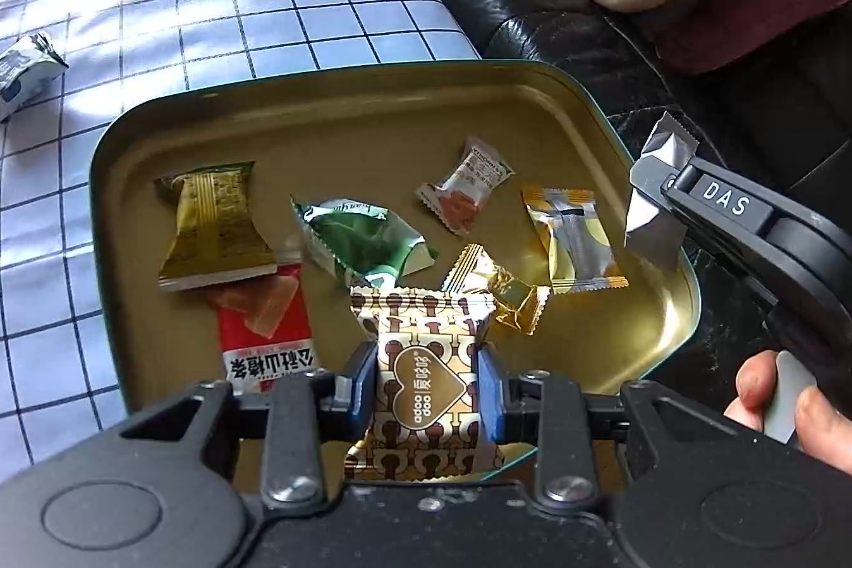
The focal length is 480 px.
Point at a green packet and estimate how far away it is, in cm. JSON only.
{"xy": [359, 244], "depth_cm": 19.7}
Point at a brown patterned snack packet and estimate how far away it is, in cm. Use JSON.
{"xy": [425, 361], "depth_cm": 12.6}
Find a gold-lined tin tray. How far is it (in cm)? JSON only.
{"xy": [643, 323], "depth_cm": 26.3}
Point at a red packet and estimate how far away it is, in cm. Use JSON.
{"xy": [264, 329], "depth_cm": 18.3}
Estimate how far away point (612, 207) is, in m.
0.295
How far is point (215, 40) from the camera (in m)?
0.249
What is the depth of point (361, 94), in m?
0.250
